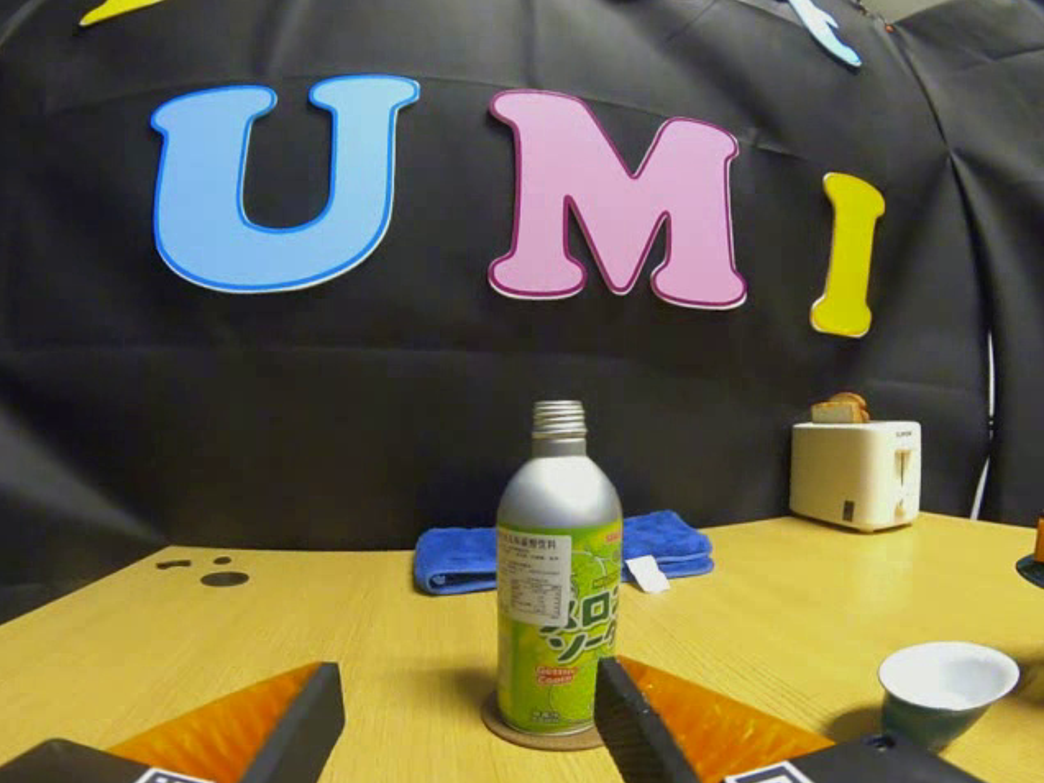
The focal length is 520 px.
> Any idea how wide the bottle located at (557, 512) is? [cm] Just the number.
5.9
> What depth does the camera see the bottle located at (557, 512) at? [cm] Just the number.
23.2
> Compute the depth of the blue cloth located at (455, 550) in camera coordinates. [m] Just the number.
0.548
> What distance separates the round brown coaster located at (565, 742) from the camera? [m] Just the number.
0.223
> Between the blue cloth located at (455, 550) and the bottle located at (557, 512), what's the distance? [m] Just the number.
0.337
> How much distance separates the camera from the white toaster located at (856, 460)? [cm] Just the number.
56.7
